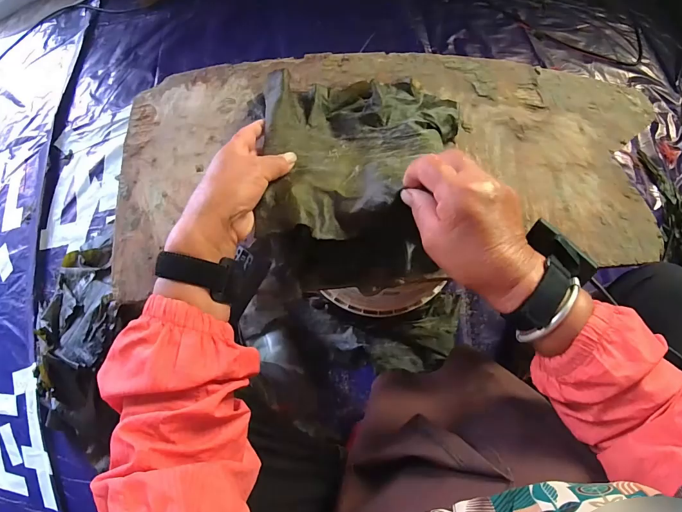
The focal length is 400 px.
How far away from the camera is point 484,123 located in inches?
17.48

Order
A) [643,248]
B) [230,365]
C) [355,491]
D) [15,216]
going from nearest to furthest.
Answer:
[230,365] → [355,491] → [643,248] → [15,216]

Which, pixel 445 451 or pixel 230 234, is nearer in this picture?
pixel 445 451

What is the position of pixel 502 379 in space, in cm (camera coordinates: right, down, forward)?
(18.7, 14.2, 41.6)

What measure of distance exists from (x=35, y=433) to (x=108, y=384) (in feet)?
2.678

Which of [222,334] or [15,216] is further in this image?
[15,216]

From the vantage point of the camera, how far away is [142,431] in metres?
0.236

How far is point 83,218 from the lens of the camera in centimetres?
85.0

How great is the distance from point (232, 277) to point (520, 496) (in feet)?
0.903

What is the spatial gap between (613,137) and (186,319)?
57.5 centimetres

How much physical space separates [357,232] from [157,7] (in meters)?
1.182

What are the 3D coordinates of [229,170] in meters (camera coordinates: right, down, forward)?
(-0.093, -0.071, 0.314)

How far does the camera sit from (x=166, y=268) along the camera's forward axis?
11.39 inches

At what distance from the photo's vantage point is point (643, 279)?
373 millimetres

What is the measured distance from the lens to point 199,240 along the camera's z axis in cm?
29.5

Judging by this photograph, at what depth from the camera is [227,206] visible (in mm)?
306

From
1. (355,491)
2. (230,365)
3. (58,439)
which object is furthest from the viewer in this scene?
(58,439)

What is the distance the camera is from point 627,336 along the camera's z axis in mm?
243

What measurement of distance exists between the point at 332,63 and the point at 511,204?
1.006 feet

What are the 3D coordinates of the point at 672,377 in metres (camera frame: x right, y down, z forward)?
(0.273, 0.095, 0.229)

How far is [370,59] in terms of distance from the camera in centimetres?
46.7

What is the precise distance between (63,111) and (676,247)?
5.841 ft

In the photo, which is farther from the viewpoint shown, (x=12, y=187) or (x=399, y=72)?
(x=12, y=187)
